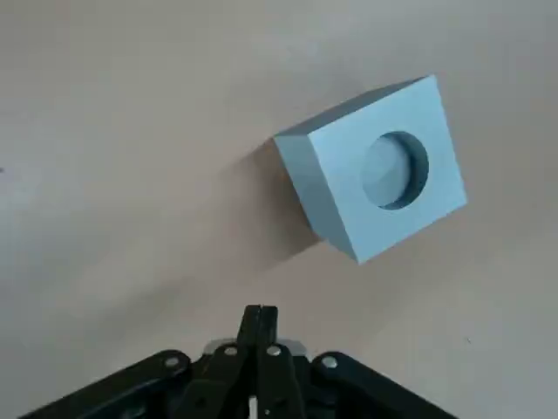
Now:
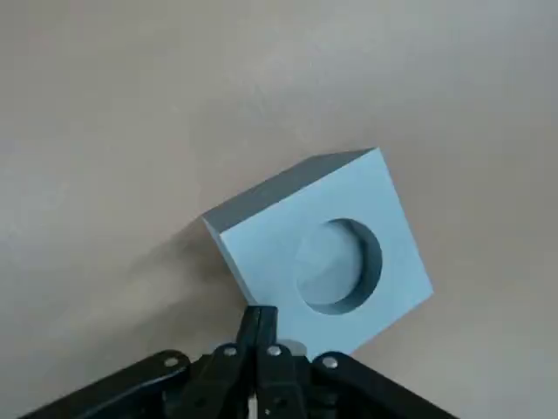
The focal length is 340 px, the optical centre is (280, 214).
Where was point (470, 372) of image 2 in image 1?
[487, 296]
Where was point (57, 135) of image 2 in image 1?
[162, 62]
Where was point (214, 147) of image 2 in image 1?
[285, 79]
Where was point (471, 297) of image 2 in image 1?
[493, 230]
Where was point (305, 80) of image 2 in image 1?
[364, 23]
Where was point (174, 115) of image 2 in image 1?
[254, 49]
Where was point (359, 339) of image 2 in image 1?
[405, 232]
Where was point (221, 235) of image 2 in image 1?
[308, 135]
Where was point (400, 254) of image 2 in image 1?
[443, 166]
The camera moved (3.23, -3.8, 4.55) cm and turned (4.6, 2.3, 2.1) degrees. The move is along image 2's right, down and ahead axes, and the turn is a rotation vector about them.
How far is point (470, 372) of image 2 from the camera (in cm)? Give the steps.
Same point in image 1: (487, 296)
Lens distortion: small
Without the rotation = (487, 296) rotated by (-4.6, -2.3, -2.1) degrees = (476, 316)
Parallax in y = 316 − 372 = -56 px
Pixels from centre = 316 − 214 = 102 px
Depth = (focal length × move down − pixels from centre × move ahead) / parallax = (340 × (-3.8) − 102 × 4.55) / (-56) = (-1292 − 464.1) / (-56) = -1756.1 / (-56) = 31.4 cm
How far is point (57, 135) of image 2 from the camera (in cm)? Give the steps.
Same point in image 1: (162, 62)
Lens distortion: small
Without the rotation = (162, 62) rotated by (-4.6, -2.3, -2.1) degrees = (146, 96)
Parallax in x = 146 − 57 = 89 px
Pixels from centre = 146 − 280 = -134 px
Depth = (focal length × move right − pixels from centre × move ahead) / parallax = (340 × 3.23 − (-134) × 4.55) / 89 = (1098.2 − (-609.7)) / 89 = 1707.9 / 89 = 19.2 cm
